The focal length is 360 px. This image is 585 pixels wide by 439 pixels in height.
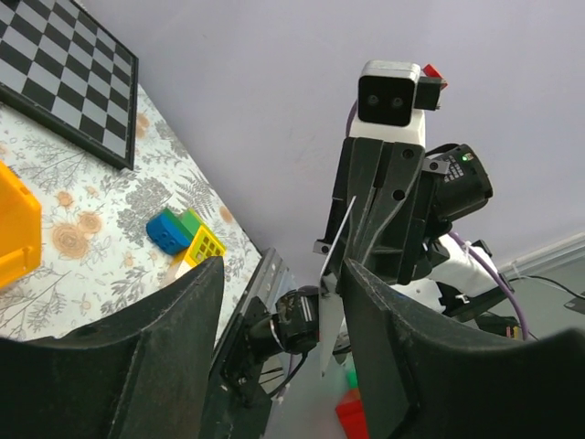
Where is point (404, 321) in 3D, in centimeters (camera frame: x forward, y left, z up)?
(8.2, -2.7, -2.3)

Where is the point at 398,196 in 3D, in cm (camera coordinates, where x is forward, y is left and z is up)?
(24.3, -7.7, 1.8)

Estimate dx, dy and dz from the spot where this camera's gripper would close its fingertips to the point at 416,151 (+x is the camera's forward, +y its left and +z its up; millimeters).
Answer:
(99, -93, 68)

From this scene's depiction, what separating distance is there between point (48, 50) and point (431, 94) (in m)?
0.513

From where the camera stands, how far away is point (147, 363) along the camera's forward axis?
0.224 feet

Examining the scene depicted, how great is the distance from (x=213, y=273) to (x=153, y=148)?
1.855 feet

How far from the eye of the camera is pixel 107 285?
1.369ft

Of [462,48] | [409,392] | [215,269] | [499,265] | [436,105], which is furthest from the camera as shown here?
[499,265]

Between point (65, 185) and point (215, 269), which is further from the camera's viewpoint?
point (65, 185)

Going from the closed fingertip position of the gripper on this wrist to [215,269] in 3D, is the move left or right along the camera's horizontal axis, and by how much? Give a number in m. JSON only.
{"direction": "left", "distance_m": 0.024}

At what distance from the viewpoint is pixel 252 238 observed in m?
0.851

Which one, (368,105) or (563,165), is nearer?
(368,105)

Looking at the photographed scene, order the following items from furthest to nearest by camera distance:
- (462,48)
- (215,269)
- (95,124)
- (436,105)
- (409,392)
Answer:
(462,48)
(95,124)
(436,105)
(215,269)
(409,392)

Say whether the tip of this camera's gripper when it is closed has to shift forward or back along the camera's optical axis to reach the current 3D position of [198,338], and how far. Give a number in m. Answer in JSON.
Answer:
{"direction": "back", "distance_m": 0.041}

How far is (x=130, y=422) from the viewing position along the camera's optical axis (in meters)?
0.067

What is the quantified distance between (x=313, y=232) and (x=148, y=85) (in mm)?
474

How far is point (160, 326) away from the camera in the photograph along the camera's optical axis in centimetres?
7.7

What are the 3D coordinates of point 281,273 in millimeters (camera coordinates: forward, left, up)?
(840, 9, -118)

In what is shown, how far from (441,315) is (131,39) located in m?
0.814

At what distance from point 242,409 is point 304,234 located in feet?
1.357

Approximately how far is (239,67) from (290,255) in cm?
42.9

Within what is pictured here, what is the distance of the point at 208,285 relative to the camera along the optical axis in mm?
121

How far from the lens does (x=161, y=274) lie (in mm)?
502

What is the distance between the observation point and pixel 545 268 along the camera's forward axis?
73.9 centimetres

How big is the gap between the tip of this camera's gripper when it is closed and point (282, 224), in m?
0.676

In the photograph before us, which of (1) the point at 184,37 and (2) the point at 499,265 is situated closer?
(1) the point at 184,37

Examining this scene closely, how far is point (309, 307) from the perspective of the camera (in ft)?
1.760
